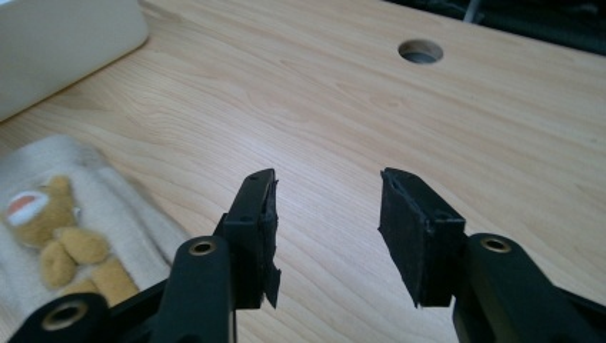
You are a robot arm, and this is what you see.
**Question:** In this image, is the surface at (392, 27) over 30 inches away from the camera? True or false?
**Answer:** false

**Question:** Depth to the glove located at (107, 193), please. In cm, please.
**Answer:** about 21.2 centimetres

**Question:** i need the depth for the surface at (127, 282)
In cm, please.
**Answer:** about 18.0 centimetres

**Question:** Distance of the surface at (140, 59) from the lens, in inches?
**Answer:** about 14.6 inches

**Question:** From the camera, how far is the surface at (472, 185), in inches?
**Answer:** about 9.6 inches

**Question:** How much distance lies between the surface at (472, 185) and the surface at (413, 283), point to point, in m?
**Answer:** about 0.200 metres

